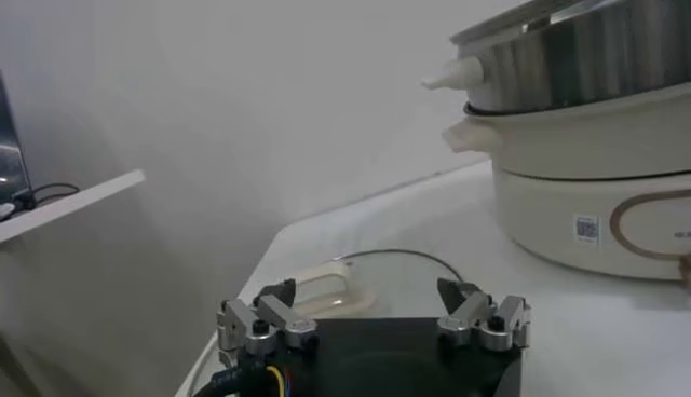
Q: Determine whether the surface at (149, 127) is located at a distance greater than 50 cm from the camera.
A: Yes.
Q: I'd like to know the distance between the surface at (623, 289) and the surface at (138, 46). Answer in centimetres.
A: 77.6 cm.
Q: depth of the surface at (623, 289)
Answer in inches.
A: 10.7 in.
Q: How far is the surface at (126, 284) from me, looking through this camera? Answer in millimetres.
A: 824 mm.
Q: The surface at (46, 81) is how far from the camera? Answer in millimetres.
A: 669 mm.
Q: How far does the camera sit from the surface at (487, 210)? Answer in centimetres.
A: 47.4 cm.
